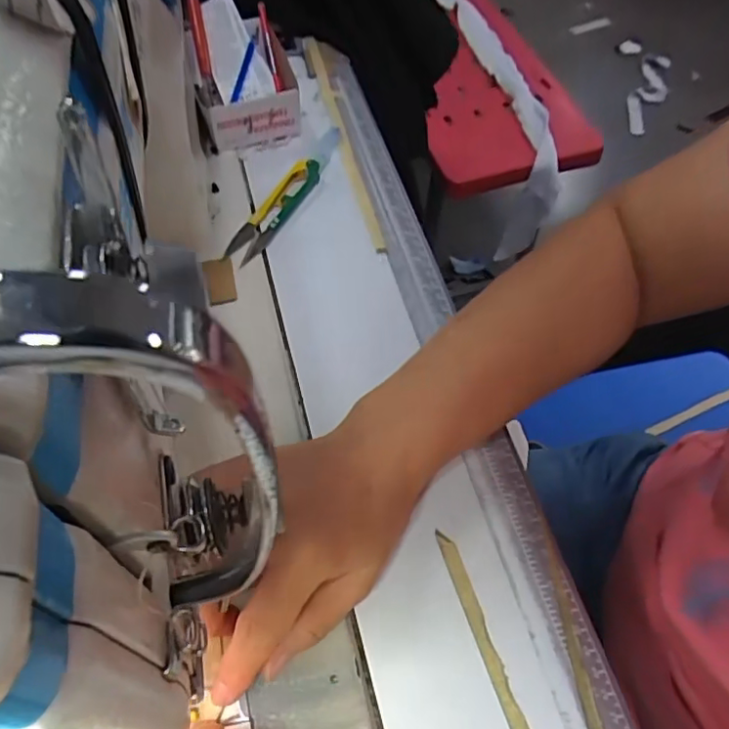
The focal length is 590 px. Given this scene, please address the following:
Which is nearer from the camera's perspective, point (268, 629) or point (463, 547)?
point (268, 629)

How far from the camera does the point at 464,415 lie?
0.300 meters

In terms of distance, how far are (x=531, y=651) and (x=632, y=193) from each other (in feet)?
0.789

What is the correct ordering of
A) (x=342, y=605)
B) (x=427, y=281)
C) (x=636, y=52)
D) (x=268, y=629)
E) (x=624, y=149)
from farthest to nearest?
(x=636, y=52)
(x=624, y=149)
(x=427, y=281)
(x=342, y=605)
(x=268, y=629)

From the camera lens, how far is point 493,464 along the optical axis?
323 mm

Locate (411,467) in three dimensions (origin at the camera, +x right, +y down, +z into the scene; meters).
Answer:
(0.022, 0.050, 0.278)

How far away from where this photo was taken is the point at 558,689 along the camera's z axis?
24.9 centimetres

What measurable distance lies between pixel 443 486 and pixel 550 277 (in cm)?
12.3

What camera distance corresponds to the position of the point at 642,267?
0.346 m

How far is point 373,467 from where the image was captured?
263 millimetres

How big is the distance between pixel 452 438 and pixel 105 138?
0.652 ft

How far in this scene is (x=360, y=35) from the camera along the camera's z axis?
0.693 metres

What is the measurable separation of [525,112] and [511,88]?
56mm

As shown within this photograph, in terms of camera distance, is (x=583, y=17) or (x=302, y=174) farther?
(x=583, y=17)

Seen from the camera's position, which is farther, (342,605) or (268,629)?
(342,605)

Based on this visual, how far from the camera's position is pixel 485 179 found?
3.099 feet

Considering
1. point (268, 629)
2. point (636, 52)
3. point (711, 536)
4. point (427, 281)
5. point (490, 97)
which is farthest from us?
point (636, 52)

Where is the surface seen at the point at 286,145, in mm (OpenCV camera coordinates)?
(-59, -156, 475)

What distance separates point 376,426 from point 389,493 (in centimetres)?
3.4

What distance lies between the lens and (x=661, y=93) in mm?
1830

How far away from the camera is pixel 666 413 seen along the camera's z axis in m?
0.684

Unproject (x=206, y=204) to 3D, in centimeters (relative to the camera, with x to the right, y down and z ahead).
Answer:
(-10.9, -10.4, 42.6)

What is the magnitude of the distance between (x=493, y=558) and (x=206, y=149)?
35.8 centimetres
